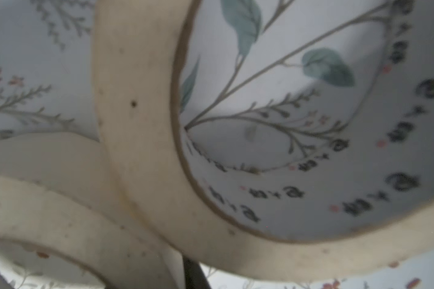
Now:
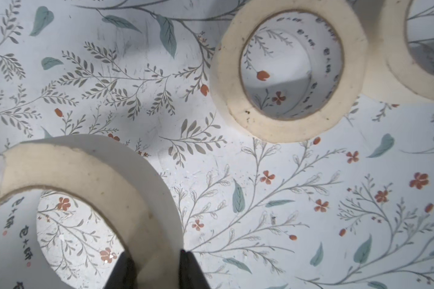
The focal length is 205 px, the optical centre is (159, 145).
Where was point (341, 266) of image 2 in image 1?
out of view
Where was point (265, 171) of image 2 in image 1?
out of view
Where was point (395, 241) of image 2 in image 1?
out of view
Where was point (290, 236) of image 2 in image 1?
out of view
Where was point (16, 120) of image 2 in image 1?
out of view
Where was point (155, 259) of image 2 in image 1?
moved
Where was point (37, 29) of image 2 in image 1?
out of view
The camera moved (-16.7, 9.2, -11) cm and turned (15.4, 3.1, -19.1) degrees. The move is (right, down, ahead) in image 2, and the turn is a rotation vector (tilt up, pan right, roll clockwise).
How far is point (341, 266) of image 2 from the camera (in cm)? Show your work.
In image 1: out of view, so can't triangulate
Depth by eye: about 22.2 cm
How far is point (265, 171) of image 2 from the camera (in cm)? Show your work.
In image 1: out of view, so can't triangulate
Depth by eye: about 21.4 cm
